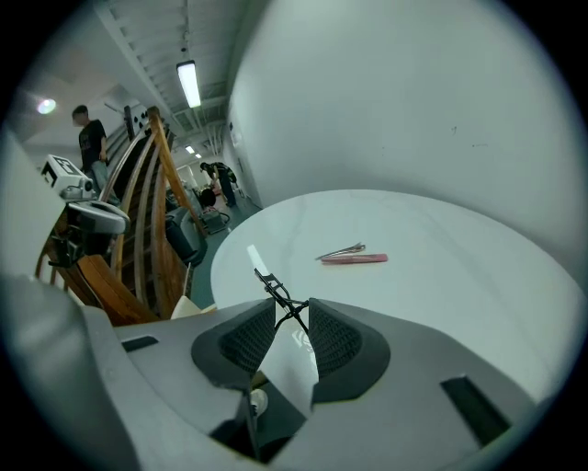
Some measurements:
Operator: the point at (339, 308) vs the point at (216, 131), which is further away
Robot: The farther one is the point at (216, 131).
Operator: the point at (287, 173) vs the point at (211, 123), which is further away
Robot: The farther one is the point at (211, 123).
Operator: the point at (202, 281) vs the point at (253, 141), which is further away
Robot: The farther one is the point at (253, 141).
